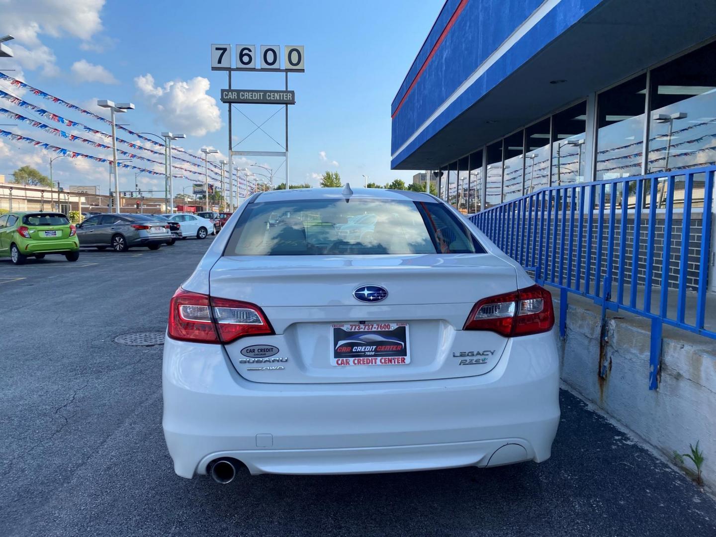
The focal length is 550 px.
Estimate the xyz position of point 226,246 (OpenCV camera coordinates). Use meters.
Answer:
(-0.71, -0.12, 2.99)

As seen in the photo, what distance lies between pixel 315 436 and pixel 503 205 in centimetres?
498

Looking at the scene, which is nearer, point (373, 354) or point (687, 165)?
point (373, 354)

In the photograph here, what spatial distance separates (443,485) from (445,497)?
130 millimetres

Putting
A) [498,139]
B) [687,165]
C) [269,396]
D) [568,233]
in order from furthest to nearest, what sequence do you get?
[498,139] → [687,165] → [568,233] → [269,396]

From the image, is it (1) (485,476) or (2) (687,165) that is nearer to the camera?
(1) (485,476)

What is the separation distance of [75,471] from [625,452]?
3.30 metres

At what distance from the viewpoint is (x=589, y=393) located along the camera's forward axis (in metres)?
4.29

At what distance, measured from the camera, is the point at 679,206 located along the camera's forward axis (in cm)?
586

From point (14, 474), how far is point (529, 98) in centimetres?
942

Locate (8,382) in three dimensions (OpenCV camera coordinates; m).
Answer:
(-3.09, 1.01, 4.86)

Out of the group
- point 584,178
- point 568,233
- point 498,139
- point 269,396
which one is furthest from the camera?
point 498,139

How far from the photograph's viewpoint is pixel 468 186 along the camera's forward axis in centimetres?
1880

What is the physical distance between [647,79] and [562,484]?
6.97 meters

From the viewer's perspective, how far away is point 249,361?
2.40 m

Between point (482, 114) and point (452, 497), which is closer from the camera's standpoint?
point (452, 497)

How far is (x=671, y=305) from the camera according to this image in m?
4.51

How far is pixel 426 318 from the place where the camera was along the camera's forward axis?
2.44 m

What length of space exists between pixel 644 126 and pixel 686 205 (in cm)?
548

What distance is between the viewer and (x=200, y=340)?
244cm

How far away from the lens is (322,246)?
3.04m

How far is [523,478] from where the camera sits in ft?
10.2

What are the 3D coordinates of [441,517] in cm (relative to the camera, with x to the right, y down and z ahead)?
(41, 122, 270)
